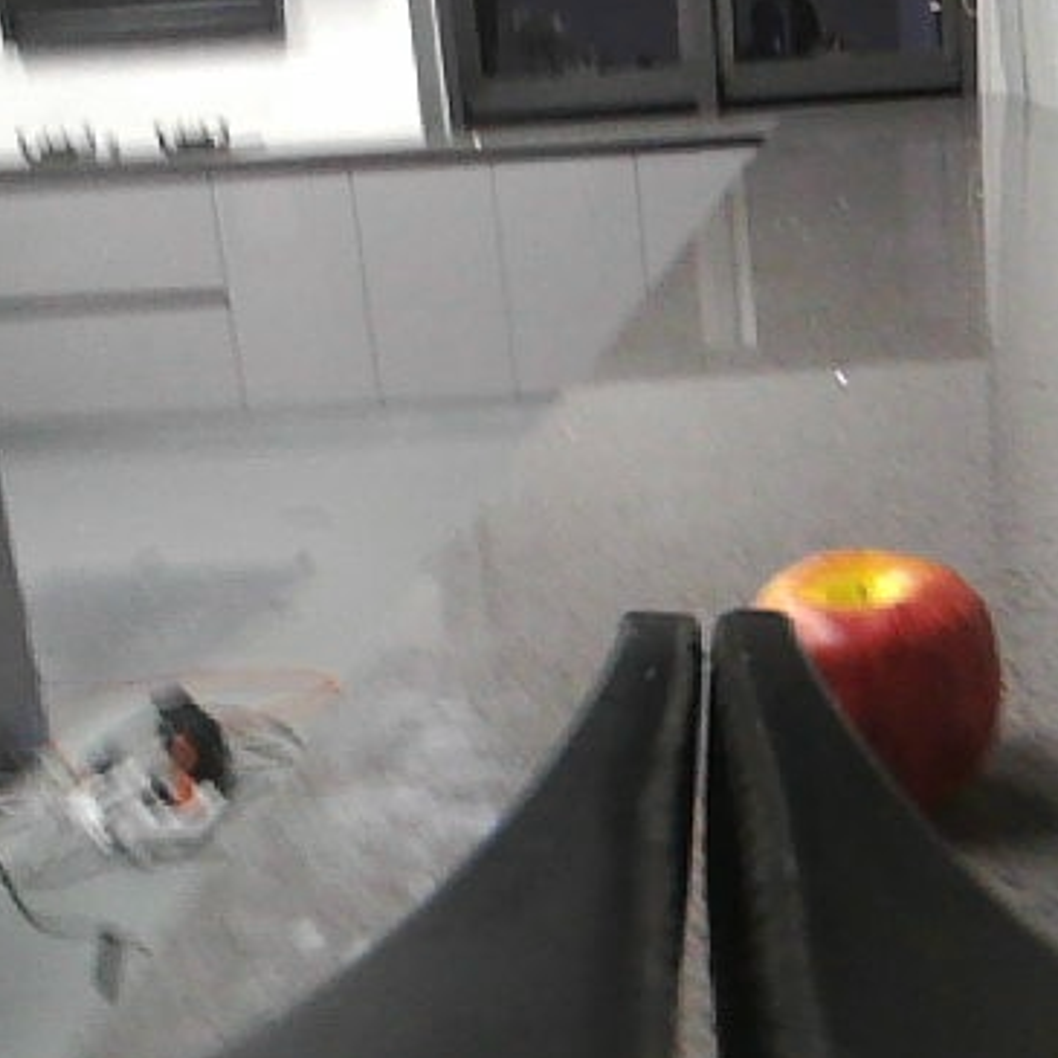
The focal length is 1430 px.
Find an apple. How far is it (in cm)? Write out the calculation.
Position in the image: (894, 627)
Opposite edges: (827, 551), (987, 750)
Size in the image = √((987 − 827)² + (750 − 551)²) = 255 px
Actual size ≈ 7.1 cm
Depth = focal length × actual size ÷ size in the image = 1430 × 7.1 ÷ 255 = 39.8 cm
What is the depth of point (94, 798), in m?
2.176
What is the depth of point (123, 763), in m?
2.291
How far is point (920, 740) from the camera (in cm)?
37.2
